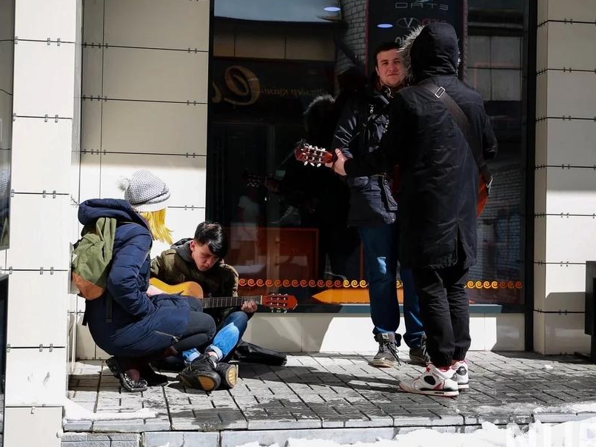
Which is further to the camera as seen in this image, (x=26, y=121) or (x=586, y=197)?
(x=586, y=197)

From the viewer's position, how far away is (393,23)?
7291 millimetres

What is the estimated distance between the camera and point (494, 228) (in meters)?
7.43

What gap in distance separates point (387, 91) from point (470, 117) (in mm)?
1458

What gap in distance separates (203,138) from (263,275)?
47.4 inches

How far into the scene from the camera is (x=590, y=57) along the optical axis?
735 centimetres

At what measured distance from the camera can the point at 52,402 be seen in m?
4.68

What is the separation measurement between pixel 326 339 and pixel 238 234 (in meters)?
1.10

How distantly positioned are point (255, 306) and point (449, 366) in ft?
4.71

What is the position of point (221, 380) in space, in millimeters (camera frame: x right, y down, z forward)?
(-471, 959, 5387)

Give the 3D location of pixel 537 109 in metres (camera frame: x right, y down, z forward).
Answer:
(2.05, -0.97, 7.42)

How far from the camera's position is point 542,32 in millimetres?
7382

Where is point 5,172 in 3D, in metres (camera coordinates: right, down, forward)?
(-0.84, -0.15, 2.53)

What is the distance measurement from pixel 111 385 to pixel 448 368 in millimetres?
2103

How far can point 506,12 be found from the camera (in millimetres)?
7454

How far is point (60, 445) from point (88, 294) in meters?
0.85

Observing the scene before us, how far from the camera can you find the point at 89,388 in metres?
5.45

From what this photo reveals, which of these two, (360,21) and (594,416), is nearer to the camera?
(594,416)

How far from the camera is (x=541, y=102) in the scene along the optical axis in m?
7.36

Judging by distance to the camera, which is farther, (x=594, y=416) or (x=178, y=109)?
(x=178, y=109)

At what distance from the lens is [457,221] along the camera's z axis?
5178mm
